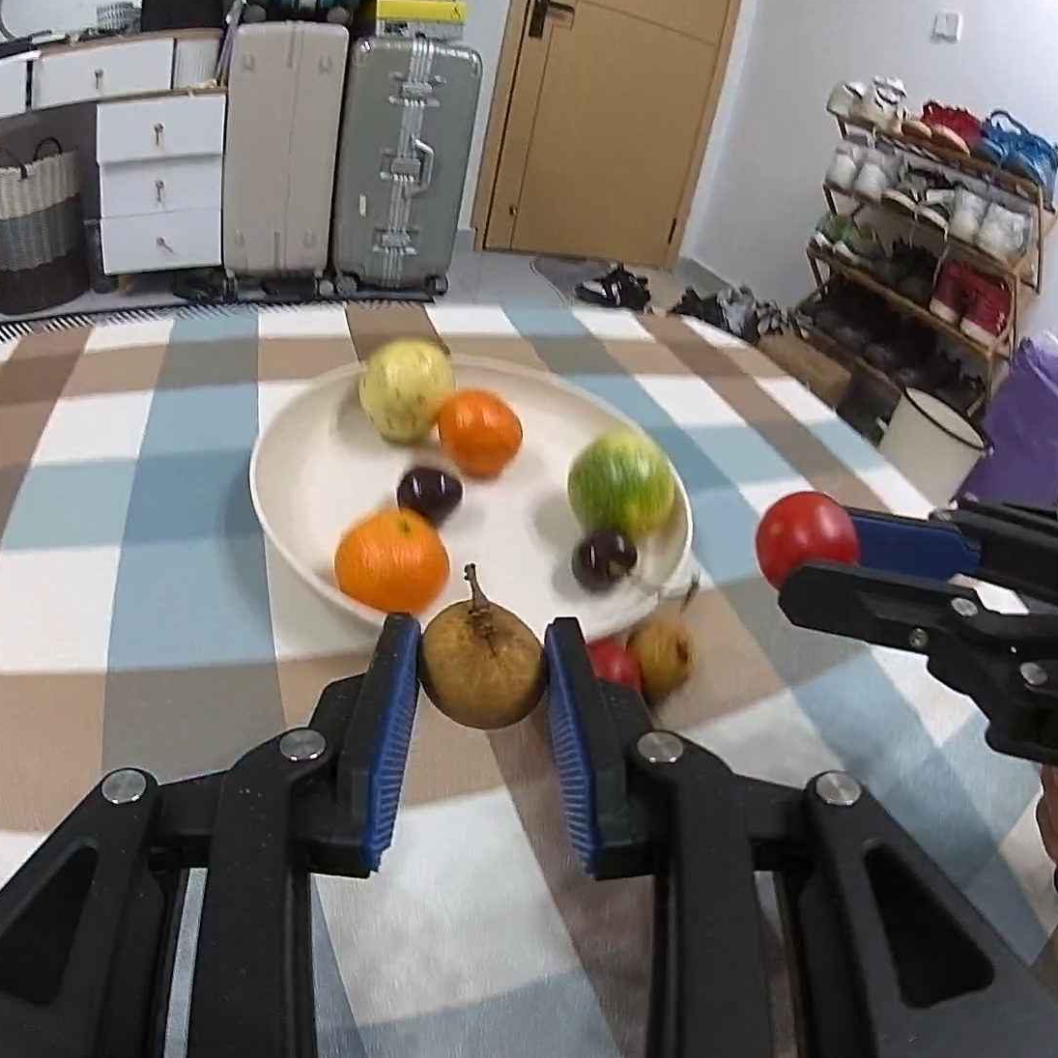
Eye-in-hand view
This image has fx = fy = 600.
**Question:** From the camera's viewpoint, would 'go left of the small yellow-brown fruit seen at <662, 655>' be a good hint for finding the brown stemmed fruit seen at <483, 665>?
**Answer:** Yes.

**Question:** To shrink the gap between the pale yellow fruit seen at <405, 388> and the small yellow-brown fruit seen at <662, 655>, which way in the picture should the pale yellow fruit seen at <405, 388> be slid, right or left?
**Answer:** Right.

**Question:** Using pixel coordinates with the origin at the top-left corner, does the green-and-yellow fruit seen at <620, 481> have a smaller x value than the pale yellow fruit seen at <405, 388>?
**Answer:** No.

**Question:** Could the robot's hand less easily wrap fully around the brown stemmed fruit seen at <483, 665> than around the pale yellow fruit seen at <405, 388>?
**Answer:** No.

